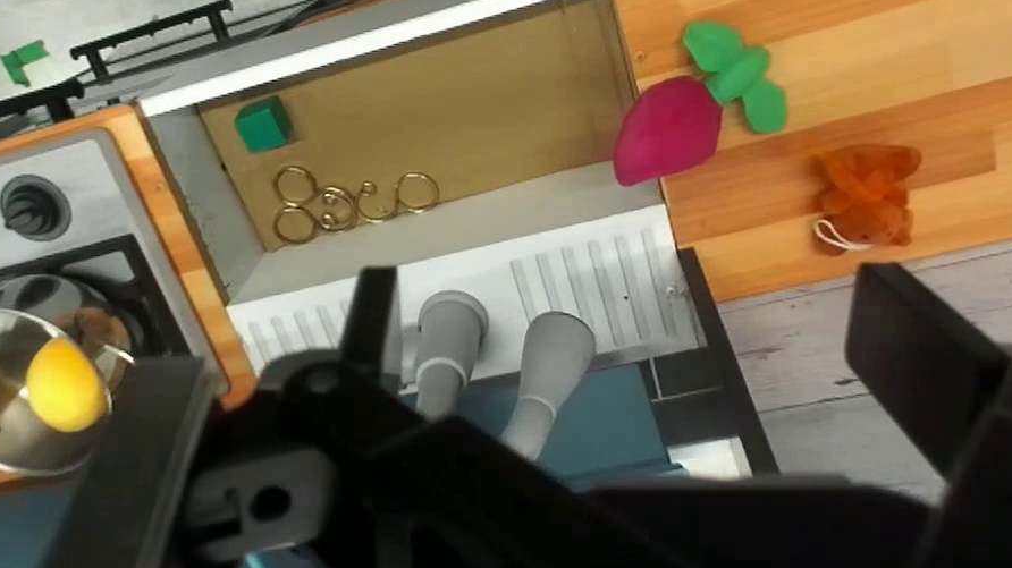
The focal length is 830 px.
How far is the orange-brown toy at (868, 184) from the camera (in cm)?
50.5
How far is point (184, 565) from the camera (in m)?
0.083
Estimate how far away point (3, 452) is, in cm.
57.8
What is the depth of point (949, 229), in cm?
54.0
